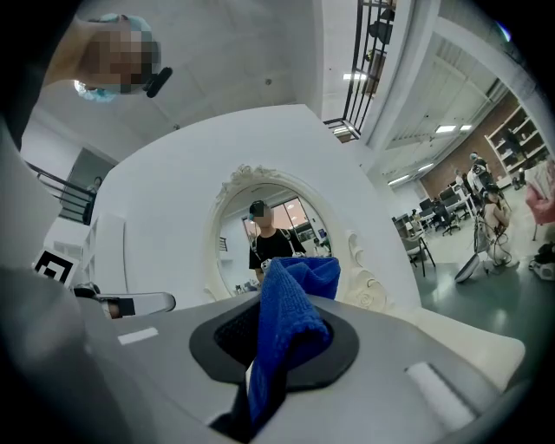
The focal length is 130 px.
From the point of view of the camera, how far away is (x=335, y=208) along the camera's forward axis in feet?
1.524

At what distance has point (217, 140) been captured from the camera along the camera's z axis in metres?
0.703

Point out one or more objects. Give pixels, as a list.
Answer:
- mirror (270,230)

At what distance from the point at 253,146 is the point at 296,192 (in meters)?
0.368

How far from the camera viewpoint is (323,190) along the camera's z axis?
499 mm

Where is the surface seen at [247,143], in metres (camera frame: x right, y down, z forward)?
(-0.161, -0.449, 0.643)

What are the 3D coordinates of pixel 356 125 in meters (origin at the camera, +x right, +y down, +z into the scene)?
(1.854, -2.335, 2.343)

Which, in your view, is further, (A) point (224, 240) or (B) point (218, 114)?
(B) point (218, 114)

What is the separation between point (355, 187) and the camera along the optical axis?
0.491 m

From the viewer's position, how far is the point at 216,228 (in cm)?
53.7

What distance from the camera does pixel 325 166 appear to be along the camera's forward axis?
53.3cm

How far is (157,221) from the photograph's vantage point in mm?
636

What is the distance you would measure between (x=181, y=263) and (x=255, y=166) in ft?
1.807

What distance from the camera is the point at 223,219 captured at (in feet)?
1.889

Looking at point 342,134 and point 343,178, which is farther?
point 342,134

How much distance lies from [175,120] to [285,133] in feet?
14.666

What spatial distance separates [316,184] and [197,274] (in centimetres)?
62.3

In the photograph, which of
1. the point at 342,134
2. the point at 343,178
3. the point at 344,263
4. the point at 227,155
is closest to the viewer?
the point at 344,263
